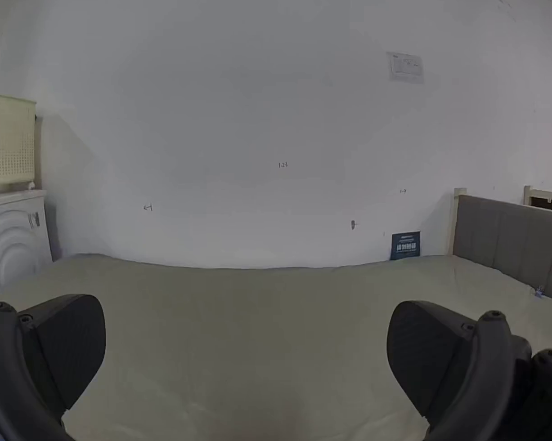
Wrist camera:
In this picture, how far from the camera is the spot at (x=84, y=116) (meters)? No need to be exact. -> ~0.99 meters
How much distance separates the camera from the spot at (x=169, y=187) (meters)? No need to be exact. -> ~1.10 meters
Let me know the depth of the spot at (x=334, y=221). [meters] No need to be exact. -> ~1.19 meters
